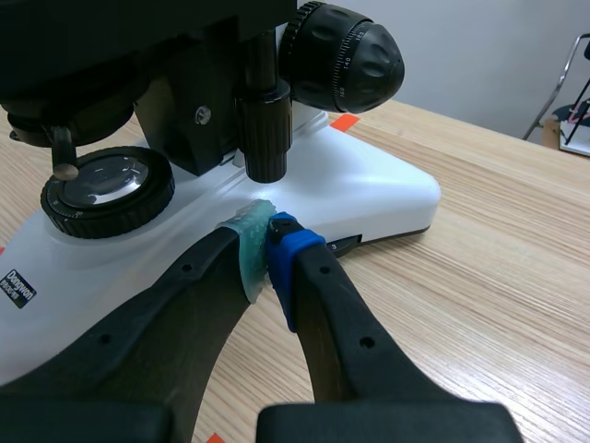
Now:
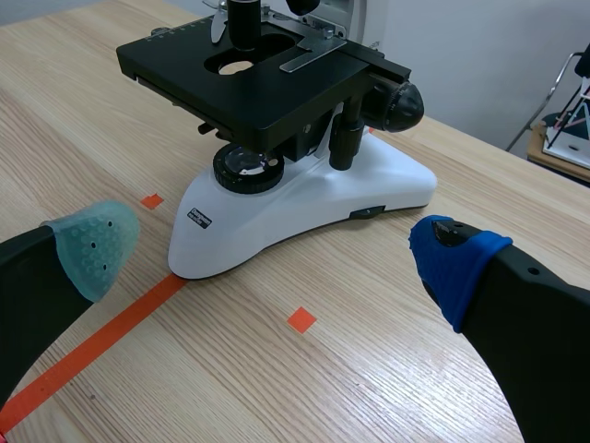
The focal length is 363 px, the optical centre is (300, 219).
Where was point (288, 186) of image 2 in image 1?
[182, 216]
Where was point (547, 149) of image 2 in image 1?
[565, 145]
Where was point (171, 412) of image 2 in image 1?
out of view
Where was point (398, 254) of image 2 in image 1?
[388, 313]
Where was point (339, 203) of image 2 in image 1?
hidden
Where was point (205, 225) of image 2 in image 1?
[23, 301]
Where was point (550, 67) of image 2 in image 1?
[555, 56]
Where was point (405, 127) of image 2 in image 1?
[374, 101]
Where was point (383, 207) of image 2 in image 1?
[359, 237]
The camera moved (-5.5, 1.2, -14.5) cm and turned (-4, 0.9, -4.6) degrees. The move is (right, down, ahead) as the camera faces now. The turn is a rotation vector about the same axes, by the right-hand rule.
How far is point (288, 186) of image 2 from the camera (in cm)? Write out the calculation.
Match in image 1: (182, 216)
Lens distortion: small
Without the rotation = (182, 216) rotated by (4, -0.9, 4.6) degrees = (177, 181)
Parallax in x = 177 − 288 = -111 px
Pixels from centre = 177 − 300 = -123 px
Depth = (focal length × move right − pixels from centre × move ahead) / parallax = (363 × (-5.5) − (-123) × (-14.5)) / (-111) = (-1996.5 − 1783.5) / (-111) = -3780 / (-111) = 34.1 cm
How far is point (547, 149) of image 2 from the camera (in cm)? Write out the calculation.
Match in image 1: (565, 145)
Lens distortion: small
Without the rotation = (565, 145) rotated by (4, -0.9, 4.6) degrees = (566, 141)
Parallax in x = 566 − 547 = 19 px
Pixels from centre = 566 − 300 = 266 px
Depth = (focal length × move right − pixels from centre × move ahead) / parallax = (363 × (-5.5) − 266 × (-14.5)) / 19 = (-1996.5 − (-3857)) / 19 = 1860.5 / 19 = 97.9 cm
